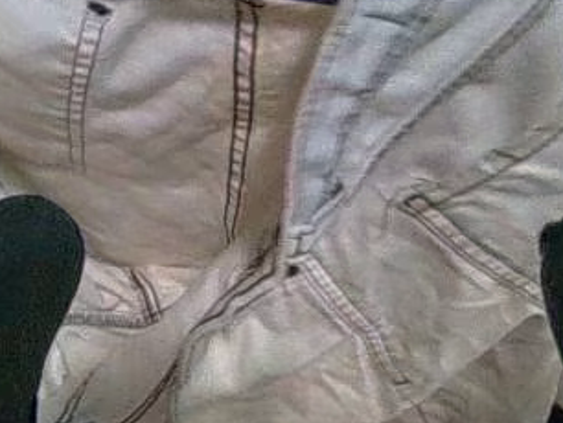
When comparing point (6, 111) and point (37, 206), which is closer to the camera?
point (37, 206)

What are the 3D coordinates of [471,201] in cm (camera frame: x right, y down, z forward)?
(7.6, -0.4, 30.4)

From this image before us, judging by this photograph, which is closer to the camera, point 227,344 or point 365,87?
point 365,87

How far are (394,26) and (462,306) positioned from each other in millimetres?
158

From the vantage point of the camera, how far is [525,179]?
29.9 centimetres

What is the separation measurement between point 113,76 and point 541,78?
17.3 centimetres

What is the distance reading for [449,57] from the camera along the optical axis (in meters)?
0.243

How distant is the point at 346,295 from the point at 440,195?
6.9cm

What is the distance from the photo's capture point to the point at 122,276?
1.376 ft

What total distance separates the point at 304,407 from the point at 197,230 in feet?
0.348

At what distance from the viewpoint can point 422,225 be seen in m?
0.317

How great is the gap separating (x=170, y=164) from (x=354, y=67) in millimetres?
150

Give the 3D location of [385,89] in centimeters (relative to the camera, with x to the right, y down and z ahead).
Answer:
(3.4, -4.0, 24.3)

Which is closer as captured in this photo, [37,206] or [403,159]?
[37,206]

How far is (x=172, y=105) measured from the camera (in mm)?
328

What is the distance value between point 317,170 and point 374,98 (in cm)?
3.3

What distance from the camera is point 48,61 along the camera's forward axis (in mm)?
314

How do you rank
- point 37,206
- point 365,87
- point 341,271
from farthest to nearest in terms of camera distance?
point 341,271
point 365,87
point 37,206

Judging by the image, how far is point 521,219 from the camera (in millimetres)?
308

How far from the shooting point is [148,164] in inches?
14.20

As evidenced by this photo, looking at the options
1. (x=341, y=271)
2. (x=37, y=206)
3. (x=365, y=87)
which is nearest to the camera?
(x=37, y=206)

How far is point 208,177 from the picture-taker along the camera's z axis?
360 millimetres

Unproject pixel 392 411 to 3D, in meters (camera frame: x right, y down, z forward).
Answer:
(0.056, 0.101, 0.387)
